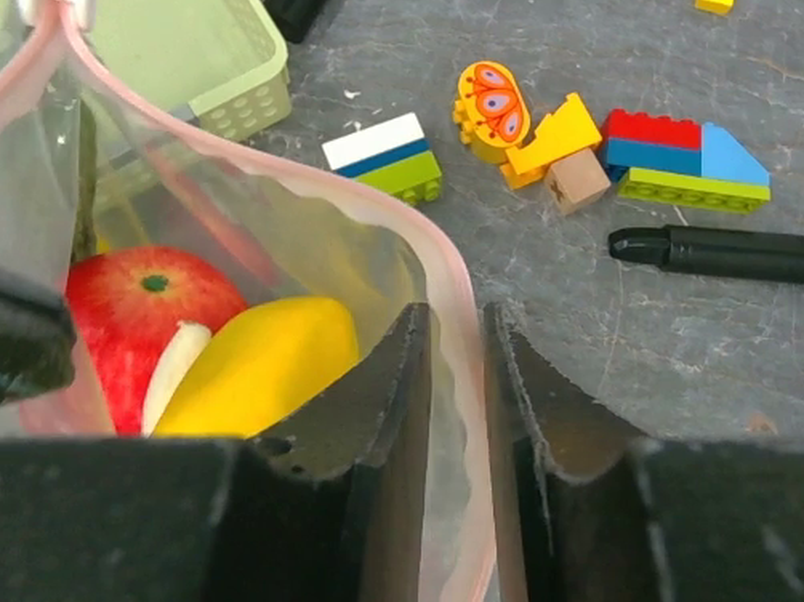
Would the horizontal pixel coordinate of the centre be smaller than that of the yellow banana near (261, 362)? Answer: no
To set a cup down as far from the yellow banana near (261, 362) as possible, which side of the image should it go on, left or right? Answer: right
